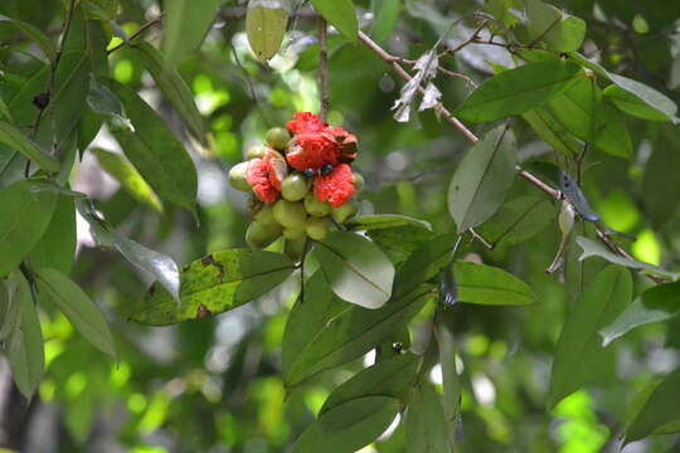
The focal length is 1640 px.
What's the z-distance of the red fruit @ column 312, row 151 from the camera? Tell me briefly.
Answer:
Looks like 27.8 inches.
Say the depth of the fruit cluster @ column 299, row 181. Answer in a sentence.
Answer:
I'd estimate 27.6 inches.
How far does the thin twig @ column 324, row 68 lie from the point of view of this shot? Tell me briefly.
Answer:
Roughly 29.0 inches from the viewpoint.
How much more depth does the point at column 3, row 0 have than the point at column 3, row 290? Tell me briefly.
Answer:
5.3 inches behind.
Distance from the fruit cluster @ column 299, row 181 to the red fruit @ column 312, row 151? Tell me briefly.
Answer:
Estimated: 0.6 inches.
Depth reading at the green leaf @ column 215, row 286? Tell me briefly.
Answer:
Maybe 28.6 inches.
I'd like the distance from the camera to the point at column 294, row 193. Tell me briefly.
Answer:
Around 27.5 inches.
